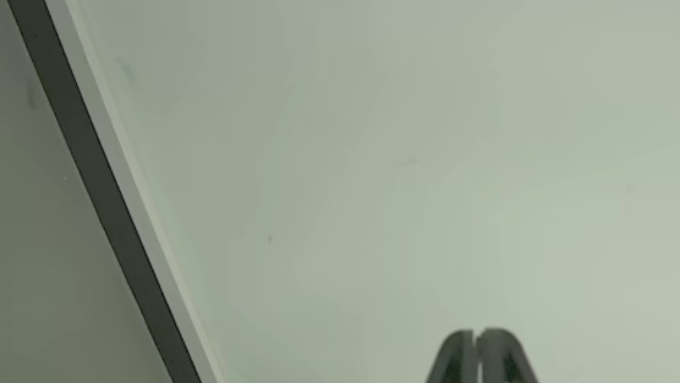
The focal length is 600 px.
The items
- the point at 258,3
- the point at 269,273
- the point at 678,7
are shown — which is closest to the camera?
the point at 678,7

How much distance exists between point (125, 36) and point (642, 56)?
52.0cm

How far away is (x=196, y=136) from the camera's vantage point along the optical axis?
713 mm

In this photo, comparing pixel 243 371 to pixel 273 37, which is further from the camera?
pixel 243 371

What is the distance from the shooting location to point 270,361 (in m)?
0.799

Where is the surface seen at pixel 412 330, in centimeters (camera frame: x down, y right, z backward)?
(17.2, 8.9, -72.9)

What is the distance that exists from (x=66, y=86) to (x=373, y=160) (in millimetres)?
333

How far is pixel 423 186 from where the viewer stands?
26.09 inches

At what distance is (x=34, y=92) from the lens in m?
0.723

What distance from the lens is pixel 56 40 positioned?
27.77 inches

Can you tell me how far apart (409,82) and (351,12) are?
8.4cm

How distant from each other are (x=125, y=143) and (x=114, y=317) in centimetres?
21.2

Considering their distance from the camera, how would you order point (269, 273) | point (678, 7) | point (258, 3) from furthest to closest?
point (269, 273), point (258, 3), point (678, 7)

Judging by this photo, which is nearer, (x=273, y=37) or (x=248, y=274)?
(x=273, y=37)

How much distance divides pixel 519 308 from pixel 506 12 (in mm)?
326

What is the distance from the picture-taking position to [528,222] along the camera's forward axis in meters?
0.644

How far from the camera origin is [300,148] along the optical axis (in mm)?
686

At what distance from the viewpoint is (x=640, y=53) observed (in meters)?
0.562

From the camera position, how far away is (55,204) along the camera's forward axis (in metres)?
0.721

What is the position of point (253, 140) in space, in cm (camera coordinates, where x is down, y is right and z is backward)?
(-5.3, -8.9, -69.7)

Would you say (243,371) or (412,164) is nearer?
(412,164)

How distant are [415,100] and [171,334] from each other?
441 millimetres

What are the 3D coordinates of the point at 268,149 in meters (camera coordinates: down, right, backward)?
(-0.043, -0.074, -0.695)
